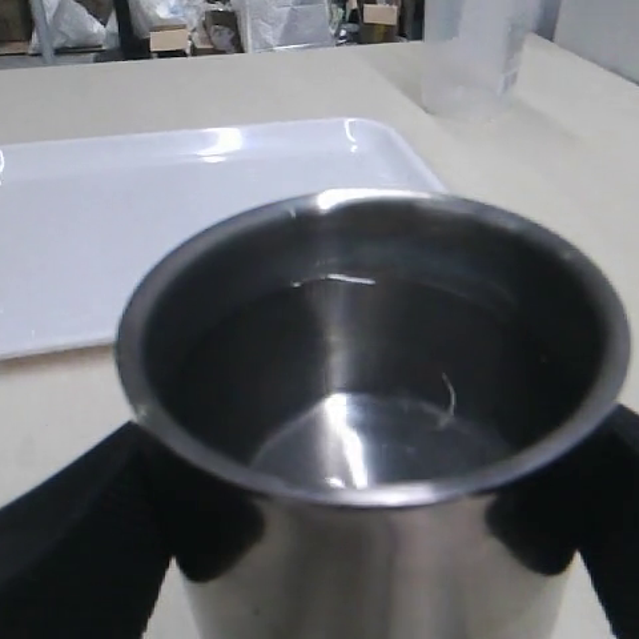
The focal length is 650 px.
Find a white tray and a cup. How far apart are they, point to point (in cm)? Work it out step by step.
White tray: at (43, 233), depth ≈ 34.0 cm
Cup: at (368, 376), depth ≈ 14.6 cm
Gap across the image ≈ 16.8 cm
Depth gap = 34.0 - 14.6 = 19.4 cm
Distance = sqrt(gap across the image^2 + depth gap^2) = sqrt(16.8^2 + 19.4^2) = 25.7 cm
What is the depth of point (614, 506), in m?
0.10
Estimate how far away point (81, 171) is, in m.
0.40
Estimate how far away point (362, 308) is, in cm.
14.3
